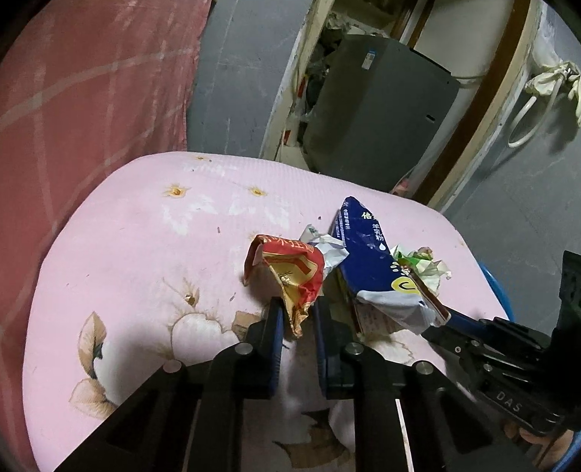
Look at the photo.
Input: How far is the grey appliance at (377, 102) from where the picture was taken? Give it in millimetres.
Output: Roughly 828 millimetres.
Input: How far is pixel (192, 351) from where the picture was taken? Give it in millimetres.
Output: Roughly 93 millimetres.
Input: How far is the pink flowered tabletop at (142, 235) from where the picture was taken? Give it in millimetres.
Output: Roughly 130 millimetres.
Input: How far is pixel (470, 341) from where the picture was taken? Give it in millimetres.
Output: Roughly 112 millimetres.
Input: How far is pixel (356, 165) from where the picture was taken? Give it in millimetres.
Output: Roughly 1082 millimetres.
Input: How far is pixel (410, 319) from where the picture was taken? Give it in millimetres.
Output: Roughly 92 millimetres.
